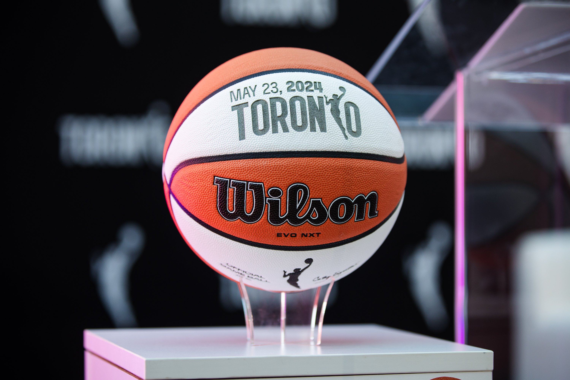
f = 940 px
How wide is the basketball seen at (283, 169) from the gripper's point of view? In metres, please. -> 0.225 metres
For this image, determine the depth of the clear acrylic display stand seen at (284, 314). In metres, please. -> 0.945 metres
